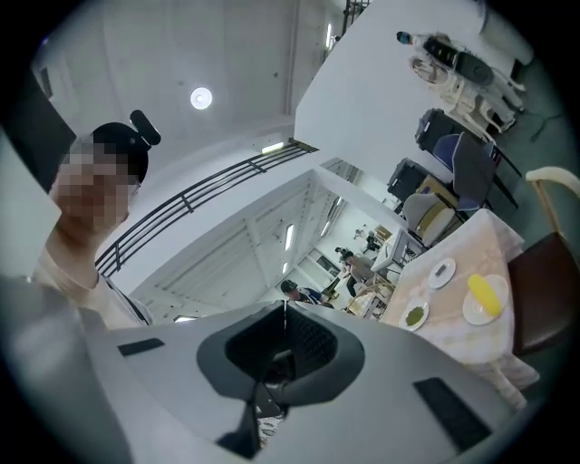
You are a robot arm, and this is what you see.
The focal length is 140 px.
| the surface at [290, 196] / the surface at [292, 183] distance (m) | 0.8 |
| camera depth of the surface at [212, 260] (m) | 2.4 |
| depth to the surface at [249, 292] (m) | 4.7 |
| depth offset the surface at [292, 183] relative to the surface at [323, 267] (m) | -3.7 |
